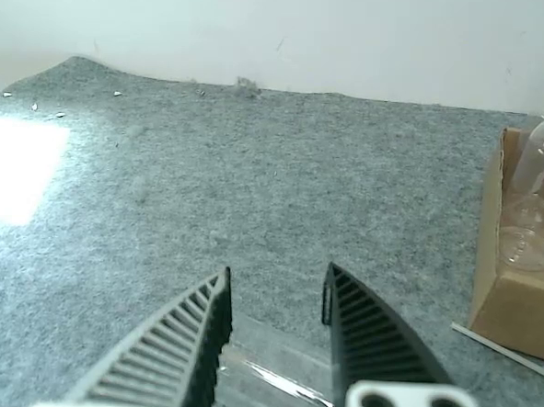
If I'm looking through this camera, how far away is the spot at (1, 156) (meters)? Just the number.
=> 0.465
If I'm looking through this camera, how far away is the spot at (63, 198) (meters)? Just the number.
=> 0.405
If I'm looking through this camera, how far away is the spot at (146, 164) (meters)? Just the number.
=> 0.442
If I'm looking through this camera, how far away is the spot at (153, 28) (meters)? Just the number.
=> 0.618
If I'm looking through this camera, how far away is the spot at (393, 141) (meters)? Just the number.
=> 0.464
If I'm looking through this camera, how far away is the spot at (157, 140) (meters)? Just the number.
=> 0.477
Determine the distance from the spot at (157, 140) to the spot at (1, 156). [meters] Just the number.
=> 0.172
